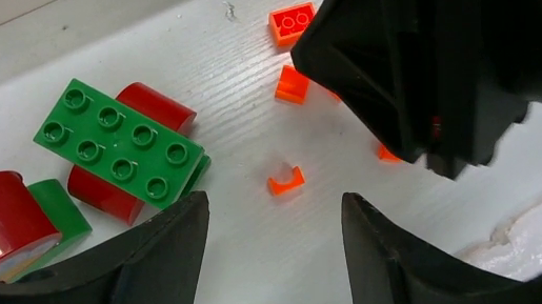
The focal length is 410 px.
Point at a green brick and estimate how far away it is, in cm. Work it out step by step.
Pixel: (94, 130)
Opposite edges: (53, 109), (187, 181)
Apparent size = sqrt((187 - 53)^2 + (181 - 109)^2) = 152 px
Real size ≈ 6.3 cm
Depth = focal length * real size / apparent size = 410 * 6.3 / 152 = 17.0 cm
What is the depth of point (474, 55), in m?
0.087
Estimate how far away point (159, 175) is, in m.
0.171
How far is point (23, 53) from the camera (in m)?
0.209
